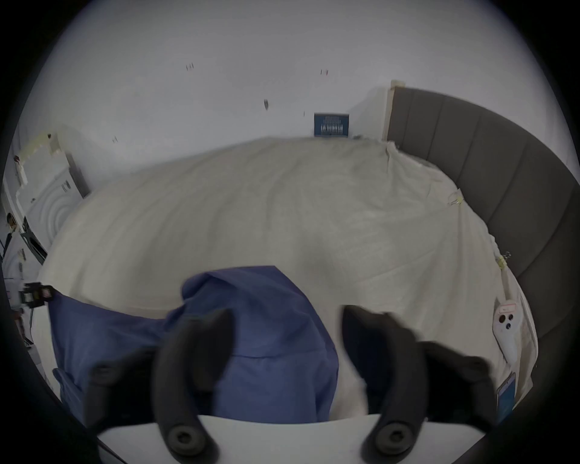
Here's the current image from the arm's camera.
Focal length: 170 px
Depth reading at the spot at pixel (255, 261)? Use centimeters.
roughly 25.1 centimetres
Depth reading at the spot at pixel (304, 353)? Use centimeters.
roughly 14.9 centimetres
Depth reading at the spot at pixel (148, 292)? Use centimeters.
roughly 21.0 centimetres
Depth reading at the spot at pixel (314, 365)? Use centimeters.
roughly 14.0 centimetres
Depth reading at the spot at pixel (197, 143)? Use centimeters.
roughly 72.7 centimetres
